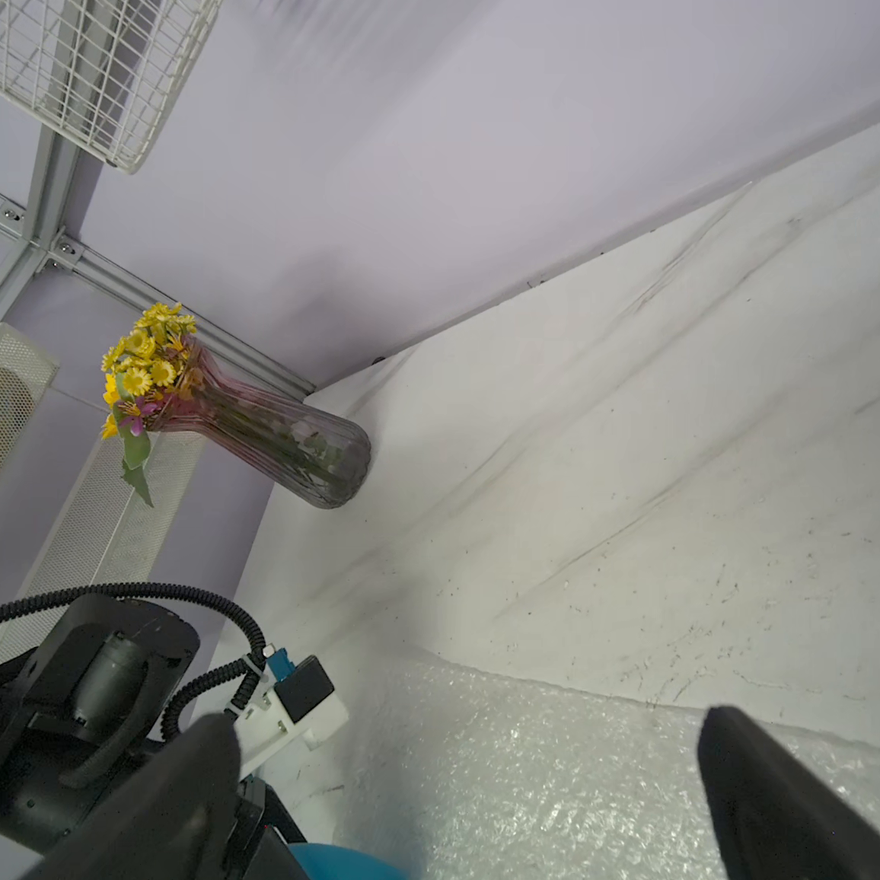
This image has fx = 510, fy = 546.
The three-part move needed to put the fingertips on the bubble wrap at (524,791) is 3.7 centimetres to the right, 22.2 centimetres down and 12.8 centimetres forward.
